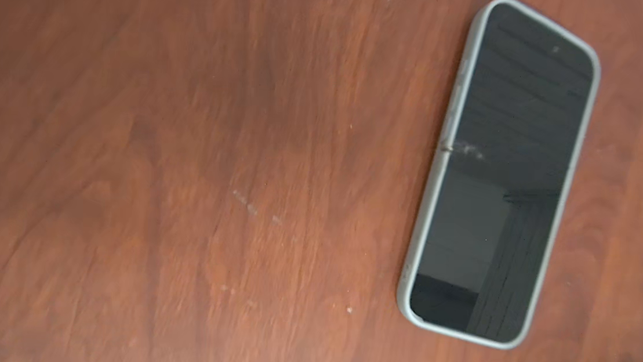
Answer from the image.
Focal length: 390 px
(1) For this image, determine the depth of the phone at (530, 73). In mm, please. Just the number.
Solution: 197
